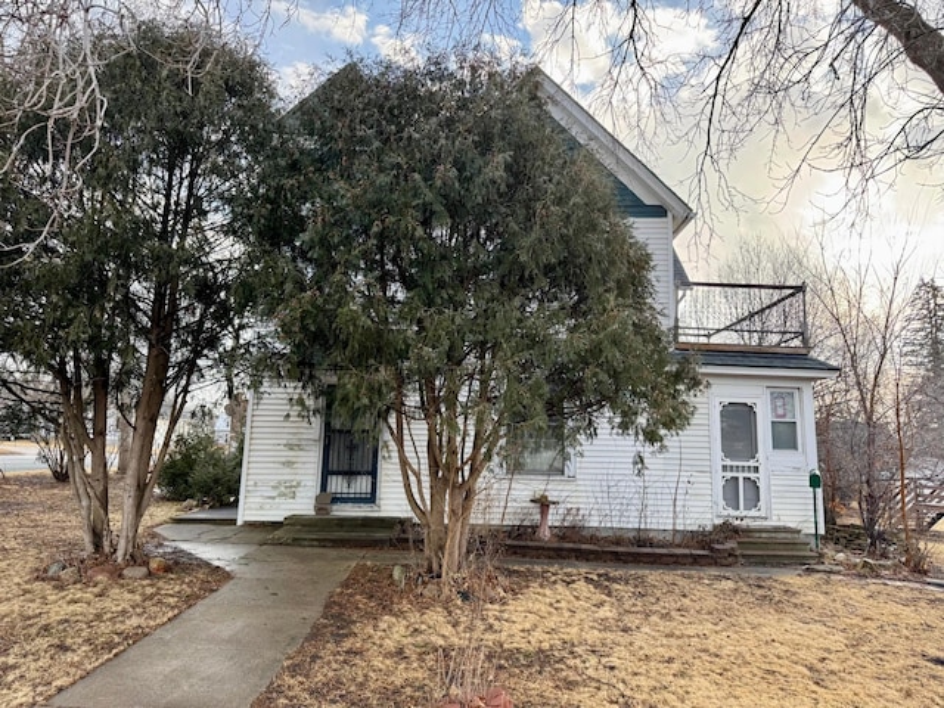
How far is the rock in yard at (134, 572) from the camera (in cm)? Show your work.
Edges: (121, 572), (150, 572)
Real size ≈ 30.1 cm
Size in pixels = 150 - 121 = 29 px
Focal length ≈ 580 px
Distance from the camera = focal length × real size / size in pixels = 580 × 30.1 / 29 = 602.0 cm
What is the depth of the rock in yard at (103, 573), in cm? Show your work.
Edges: (86, 576), (120, 571)
Real size ≈ 35.9 cm
Size in pixels = √((120 - 86)² + (576 - 571)²) = 34 px
Distance from the camera = focal length × real size / size in pixels = 580 × 35.9 / 34 = 612.4 cm
